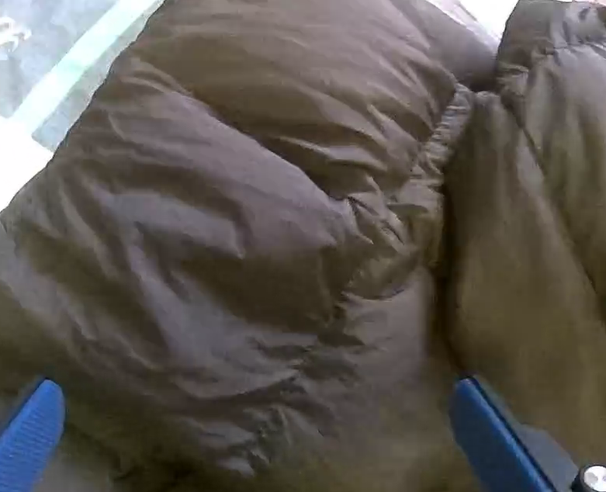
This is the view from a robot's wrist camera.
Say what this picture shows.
It shows a close view of a puffy, dark brown padded item, probably a jacket, between two blue gripper fingers.
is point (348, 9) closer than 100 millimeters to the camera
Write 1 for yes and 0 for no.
0
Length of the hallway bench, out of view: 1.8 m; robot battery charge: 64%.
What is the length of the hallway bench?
1.8 m
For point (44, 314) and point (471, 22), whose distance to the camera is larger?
point (471, 22)
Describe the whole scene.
A puffy, brownish padded garment with seams and creases fills most of the view. Two blue gripper fingers reach in from the lower left and lower right. A bit of a grey surface with a pale green stripe shows at the top left.
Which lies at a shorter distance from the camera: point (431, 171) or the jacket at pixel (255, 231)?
the jacket at pixel (255, 231)
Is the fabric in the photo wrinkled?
Yes, the fabric is wrinkled.
